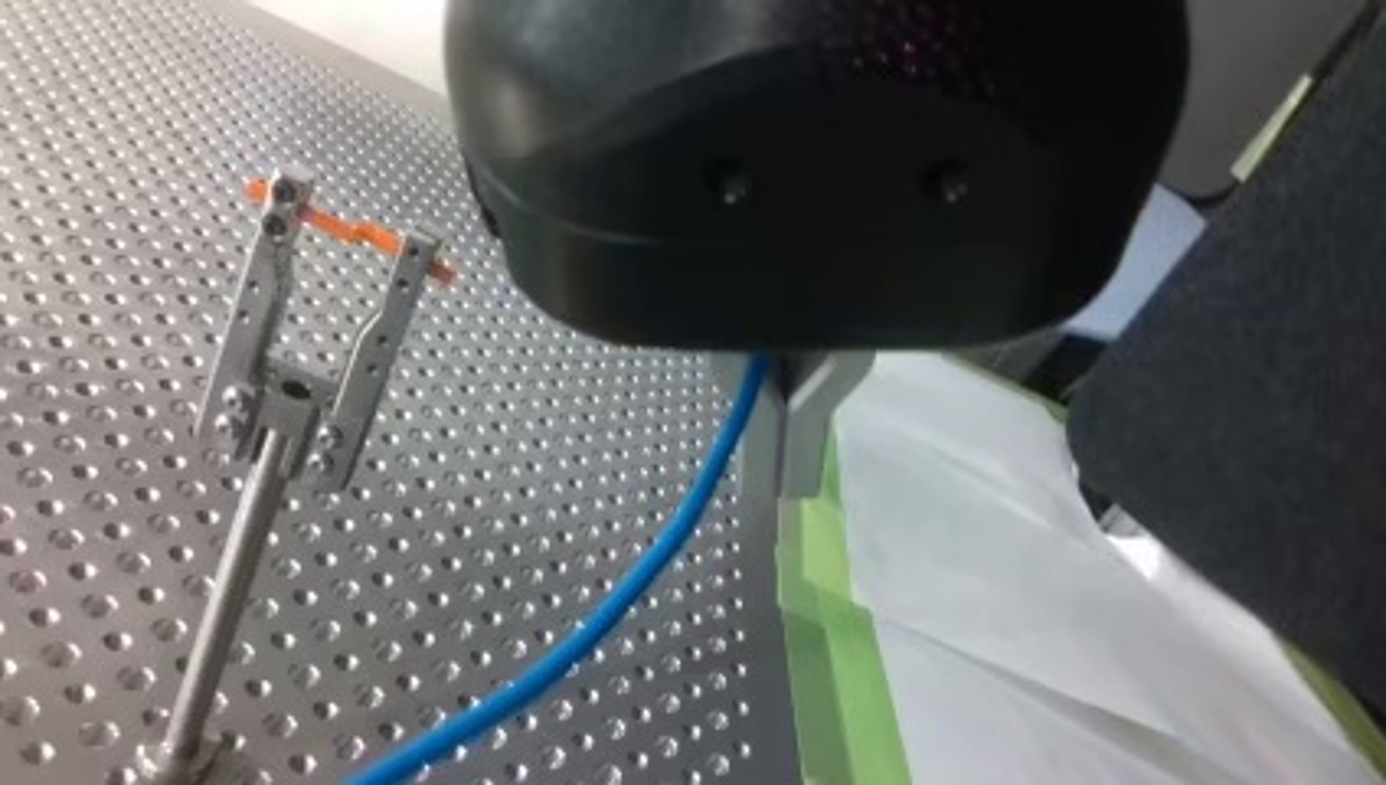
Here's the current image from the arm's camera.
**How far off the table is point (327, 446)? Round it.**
Its height is 0.12 m.

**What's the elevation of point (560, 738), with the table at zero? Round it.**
It's 0.00 m up.

